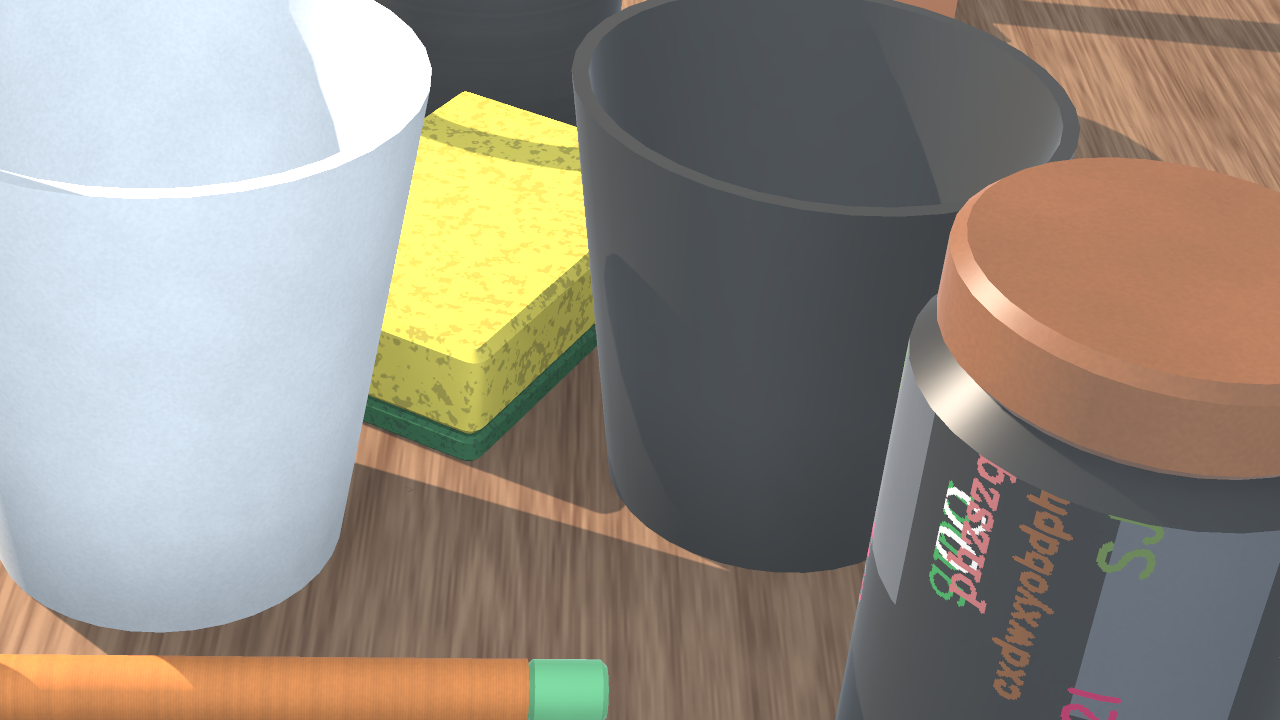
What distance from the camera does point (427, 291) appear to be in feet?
1.374

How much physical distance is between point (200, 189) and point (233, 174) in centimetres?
8.6

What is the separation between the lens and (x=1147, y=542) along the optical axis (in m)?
0.272

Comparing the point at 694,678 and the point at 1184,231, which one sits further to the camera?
the point at 694,678

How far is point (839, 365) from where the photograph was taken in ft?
1.184

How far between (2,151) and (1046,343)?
0.198m

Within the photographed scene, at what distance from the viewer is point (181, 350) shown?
325 millimetres

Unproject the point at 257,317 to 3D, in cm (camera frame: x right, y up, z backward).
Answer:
(-5.9, 0.7, -32.6)

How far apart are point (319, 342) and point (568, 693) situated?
7.2 cm

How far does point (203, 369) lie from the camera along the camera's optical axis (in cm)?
32.9

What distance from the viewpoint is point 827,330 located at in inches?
13.97

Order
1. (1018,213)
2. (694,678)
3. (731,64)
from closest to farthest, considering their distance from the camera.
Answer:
(1018,213) < (694,678) < (731,64)

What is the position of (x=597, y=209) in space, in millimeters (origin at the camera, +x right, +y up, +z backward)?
(-7, 27, -371)

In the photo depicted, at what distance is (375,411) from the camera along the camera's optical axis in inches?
16.55

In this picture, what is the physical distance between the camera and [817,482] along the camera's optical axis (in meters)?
0.380

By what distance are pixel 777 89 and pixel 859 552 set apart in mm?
94

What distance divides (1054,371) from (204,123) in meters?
0.185

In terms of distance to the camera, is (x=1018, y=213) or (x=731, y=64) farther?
(x=731, y=64)

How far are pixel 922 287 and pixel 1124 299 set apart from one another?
0.250 ft

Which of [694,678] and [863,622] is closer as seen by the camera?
[863,622]

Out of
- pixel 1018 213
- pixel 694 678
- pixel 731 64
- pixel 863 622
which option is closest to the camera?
pixel 1018 213

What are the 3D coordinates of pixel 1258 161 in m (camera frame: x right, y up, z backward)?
(0.165, 0.053, -0.560)

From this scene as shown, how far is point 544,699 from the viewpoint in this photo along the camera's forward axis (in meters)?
0.350
